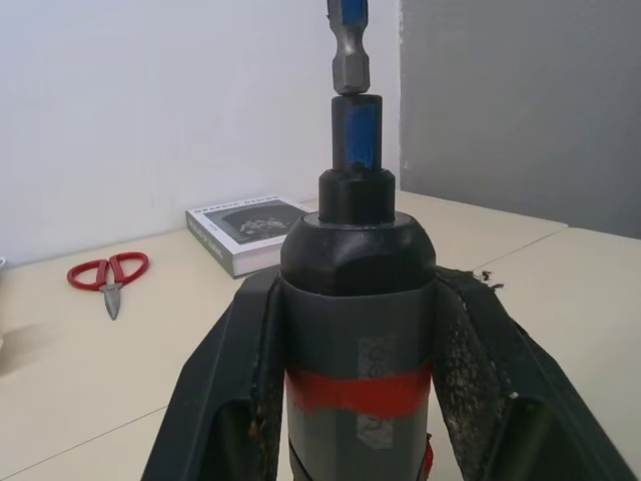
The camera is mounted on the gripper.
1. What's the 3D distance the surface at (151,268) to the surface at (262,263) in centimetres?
14.0
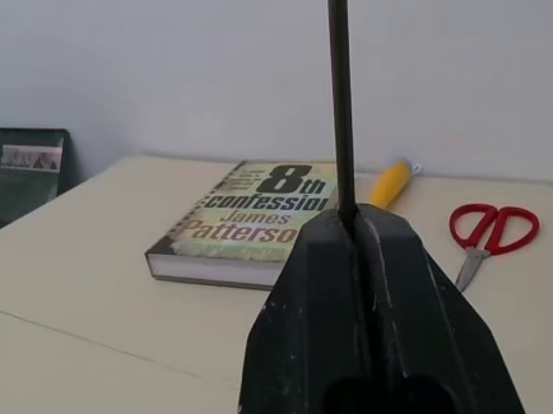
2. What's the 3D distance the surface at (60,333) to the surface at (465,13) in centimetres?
53.7
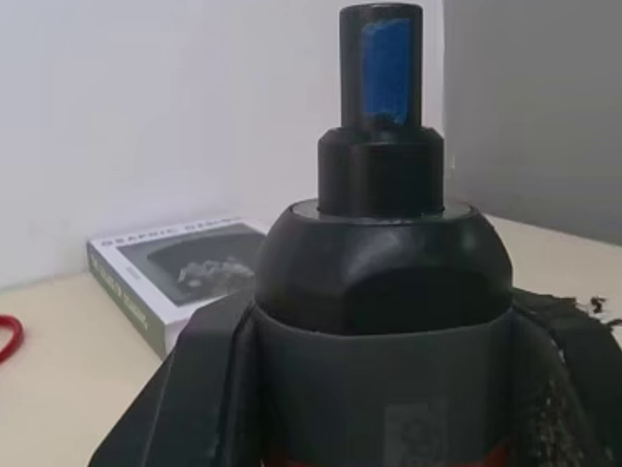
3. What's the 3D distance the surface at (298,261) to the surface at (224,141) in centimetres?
61.2
